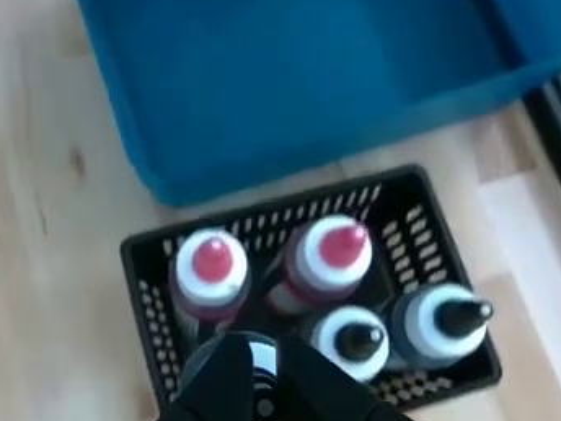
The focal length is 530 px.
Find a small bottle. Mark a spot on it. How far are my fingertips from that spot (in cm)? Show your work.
Where the fingertips would meet: at (274, 364), depth ≈ 10.9 cm
Small bottle: at (346, 333), depth ≈ 19.4 cm
Forward = object depth - fingertip depth = 19.4 - 10.9 = 8.5 cm
Right of the fingertips ≈ 3.5 cm
Down from the fingertips ≈ 0.3 cm
Total distance = sqrt(forward^2 + right^2 + down^2) = sqrt(8.5^2 + 3.5^2 + 0.3^2) = 9.2 cm
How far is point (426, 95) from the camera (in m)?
0.330
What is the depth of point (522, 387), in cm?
29.7
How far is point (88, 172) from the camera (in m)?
0.311
